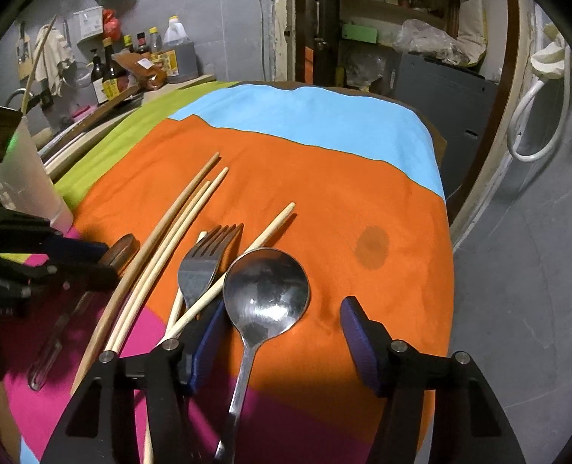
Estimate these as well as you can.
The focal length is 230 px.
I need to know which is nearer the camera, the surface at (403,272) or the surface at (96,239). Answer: the surface at (403,272)
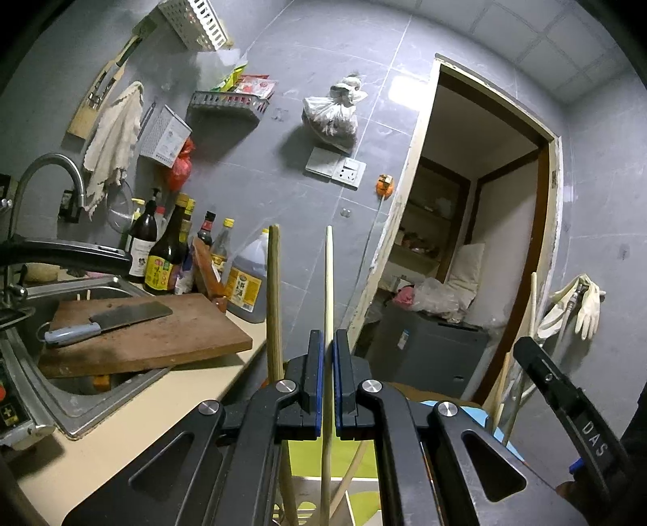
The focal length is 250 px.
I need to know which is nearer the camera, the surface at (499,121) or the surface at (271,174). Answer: the surface at (271,174)
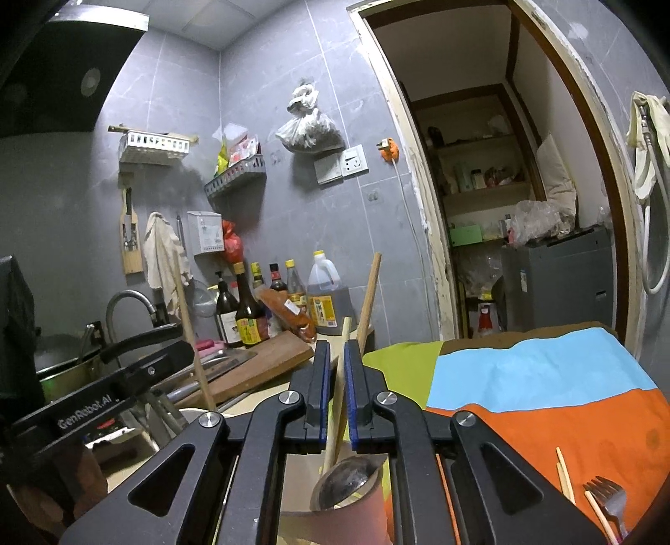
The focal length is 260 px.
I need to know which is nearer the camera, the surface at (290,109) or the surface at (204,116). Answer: the surface at (290,109)
